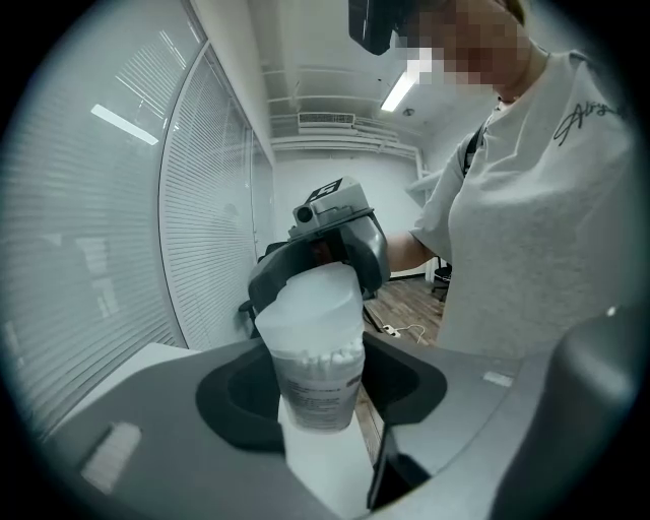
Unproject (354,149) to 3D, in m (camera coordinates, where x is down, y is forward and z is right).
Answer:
(-2.044, 2.471, 0.561)

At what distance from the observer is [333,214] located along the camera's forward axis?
0.567 ft

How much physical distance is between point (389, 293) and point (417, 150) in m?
2.812

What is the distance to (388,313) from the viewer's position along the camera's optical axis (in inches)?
76.21

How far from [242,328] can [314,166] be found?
111.40 inches

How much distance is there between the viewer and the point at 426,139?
2.400 meters

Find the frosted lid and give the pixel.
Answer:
(310, 303)

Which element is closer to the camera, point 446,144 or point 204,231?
point 204,231

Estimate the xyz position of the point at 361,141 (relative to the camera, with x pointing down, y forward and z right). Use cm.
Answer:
(-202.8, 222.0, 62.3)

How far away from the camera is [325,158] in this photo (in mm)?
2644

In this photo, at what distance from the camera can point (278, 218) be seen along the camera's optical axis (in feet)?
8.415

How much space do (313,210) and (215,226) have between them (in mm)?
919

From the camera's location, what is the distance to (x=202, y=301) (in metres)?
0.646

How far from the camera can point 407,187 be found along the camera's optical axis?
110.74 inches

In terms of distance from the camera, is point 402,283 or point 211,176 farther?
point 402,283

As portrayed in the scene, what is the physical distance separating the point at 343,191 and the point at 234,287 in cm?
110.7

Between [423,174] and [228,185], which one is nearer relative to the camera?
[228,185]

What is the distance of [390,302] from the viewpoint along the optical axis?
226.2 cm
